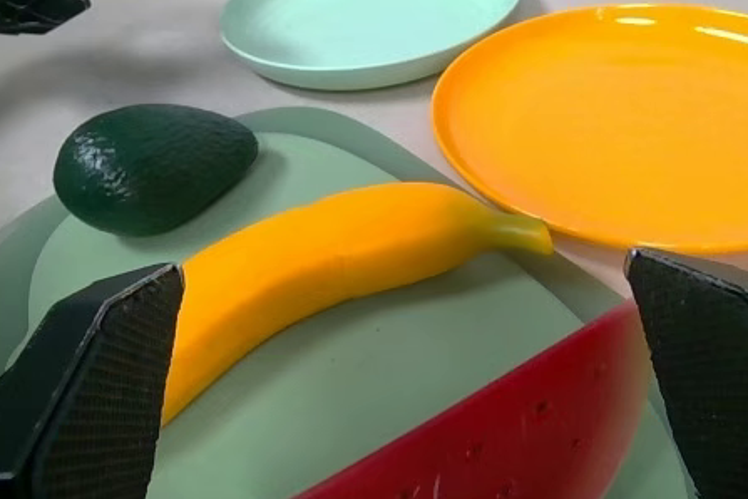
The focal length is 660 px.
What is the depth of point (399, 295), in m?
0.250
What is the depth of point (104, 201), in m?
0.267
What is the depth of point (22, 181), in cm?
34.8
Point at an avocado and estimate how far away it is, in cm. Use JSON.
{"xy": [146, 166], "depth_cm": 26.9}
